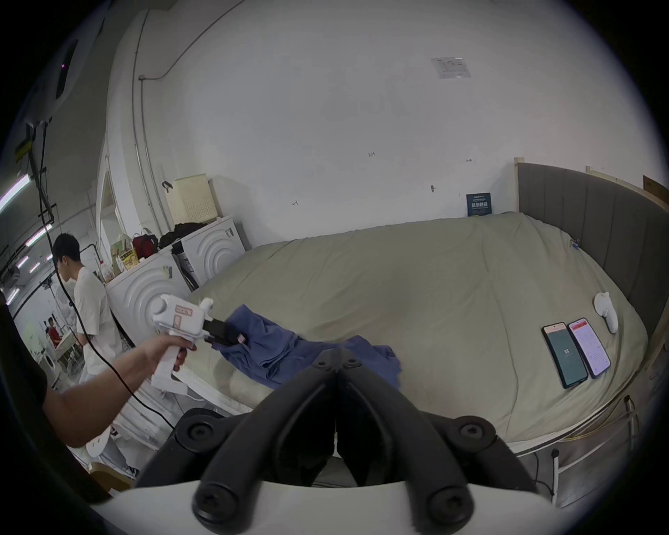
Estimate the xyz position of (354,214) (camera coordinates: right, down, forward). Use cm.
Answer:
(13.7, -36.6, 133.1)

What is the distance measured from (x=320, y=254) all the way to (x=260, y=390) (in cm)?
73.5

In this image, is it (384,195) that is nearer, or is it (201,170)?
(384,195)

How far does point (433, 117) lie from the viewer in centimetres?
86.3

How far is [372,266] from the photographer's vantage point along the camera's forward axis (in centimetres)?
73.9

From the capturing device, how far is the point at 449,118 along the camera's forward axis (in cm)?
83.2

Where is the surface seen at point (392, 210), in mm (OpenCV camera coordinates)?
(382, -378, 1230)

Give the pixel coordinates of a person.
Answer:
(87,296)

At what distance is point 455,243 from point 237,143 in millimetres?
1734

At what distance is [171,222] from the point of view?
160.9 cm

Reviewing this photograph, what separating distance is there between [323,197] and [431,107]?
0.959 m

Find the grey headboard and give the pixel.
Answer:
[579, 218]

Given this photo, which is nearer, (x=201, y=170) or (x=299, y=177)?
(x=299, y=177)

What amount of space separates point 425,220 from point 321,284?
871 millimetres

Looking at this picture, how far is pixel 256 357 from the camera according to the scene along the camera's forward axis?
367 millimetres

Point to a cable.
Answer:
(118, 375)

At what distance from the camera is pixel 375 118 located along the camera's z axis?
0.982 m

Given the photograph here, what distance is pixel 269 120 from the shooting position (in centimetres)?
116.3

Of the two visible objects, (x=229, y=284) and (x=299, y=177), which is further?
(x=299, y=177)

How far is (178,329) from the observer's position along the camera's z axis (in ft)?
0.963

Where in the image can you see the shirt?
(289,348)
